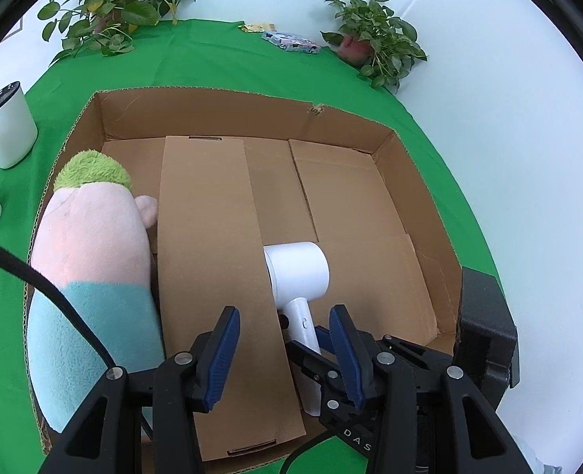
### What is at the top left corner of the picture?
A leafy green plant

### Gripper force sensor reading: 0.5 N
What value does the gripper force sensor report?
0.5 N

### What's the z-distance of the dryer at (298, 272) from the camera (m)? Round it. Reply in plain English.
I'd estimate 0.20 metres.

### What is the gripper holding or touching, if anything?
The gripper's fingers appear to be around the handle of a white object shaped like a hair dryer.

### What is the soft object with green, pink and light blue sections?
A plush toy

